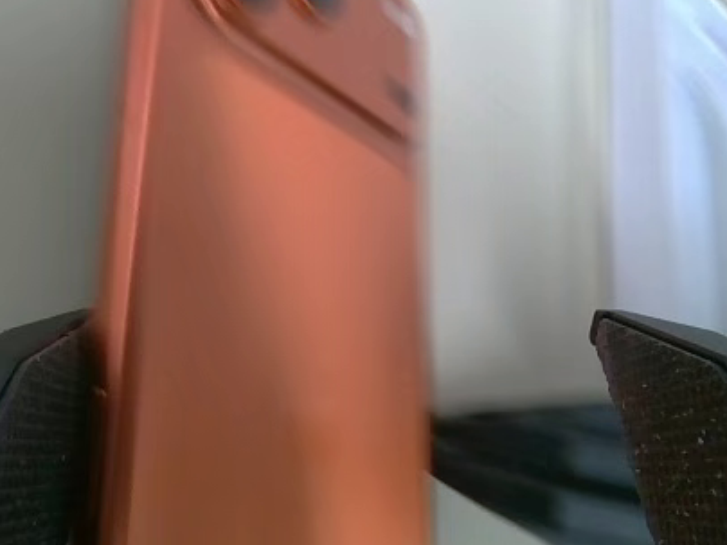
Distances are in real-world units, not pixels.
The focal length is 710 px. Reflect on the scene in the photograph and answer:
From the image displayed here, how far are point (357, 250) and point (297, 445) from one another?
3.7 cm

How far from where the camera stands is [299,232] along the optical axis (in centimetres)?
11.3

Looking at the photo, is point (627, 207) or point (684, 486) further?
point (627, 207)

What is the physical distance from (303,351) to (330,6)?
0.06m

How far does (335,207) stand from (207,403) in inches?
1.74

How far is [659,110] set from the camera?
0.26 meters

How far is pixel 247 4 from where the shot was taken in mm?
112

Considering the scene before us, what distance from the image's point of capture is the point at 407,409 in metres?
0.13

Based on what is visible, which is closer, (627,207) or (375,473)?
(375,473)

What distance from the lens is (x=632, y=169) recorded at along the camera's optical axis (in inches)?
10.07

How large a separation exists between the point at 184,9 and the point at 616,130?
0.20 m

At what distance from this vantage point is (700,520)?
8.1 centimetres

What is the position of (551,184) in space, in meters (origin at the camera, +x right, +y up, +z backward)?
(0.059, 0.028, -0.231)

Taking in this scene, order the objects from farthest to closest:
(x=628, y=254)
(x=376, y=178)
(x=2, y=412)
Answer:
(x=628, y=254), (x=376, y=178), (x=2, y=412)

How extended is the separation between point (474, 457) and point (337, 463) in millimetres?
45

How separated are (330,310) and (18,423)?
0.191 ft

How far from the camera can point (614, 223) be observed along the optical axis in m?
0.25

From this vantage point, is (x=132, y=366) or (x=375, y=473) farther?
(x=375, y=473)

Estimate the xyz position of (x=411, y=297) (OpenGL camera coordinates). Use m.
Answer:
(0.009, -0.005, -0.139)

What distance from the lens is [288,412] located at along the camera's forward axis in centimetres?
10.5

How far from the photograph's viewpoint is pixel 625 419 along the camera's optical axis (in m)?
0.10

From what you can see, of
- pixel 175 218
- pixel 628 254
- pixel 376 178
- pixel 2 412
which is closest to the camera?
pixel 2 412

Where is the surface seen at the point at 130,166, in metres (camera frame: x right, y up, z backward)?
(-0.030, 0.014, -0.090)
